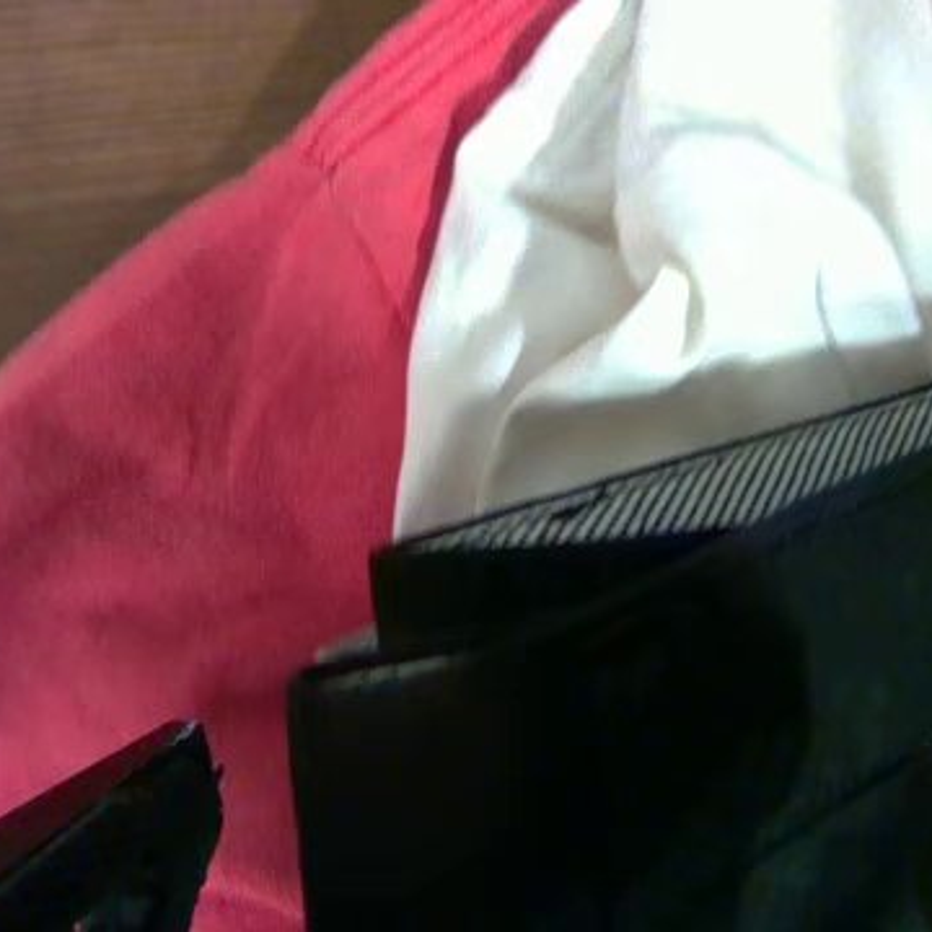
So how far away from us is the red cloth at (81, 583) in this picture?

About 126 mm.

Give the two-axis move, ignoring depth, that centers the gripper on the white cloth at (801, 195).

Right by 42 mm, then up by 53 mm.

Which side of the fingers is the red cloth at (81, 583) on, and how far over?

Left by 72 mm.

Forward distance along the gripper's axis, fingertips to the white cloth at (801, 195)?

About 81 mm.

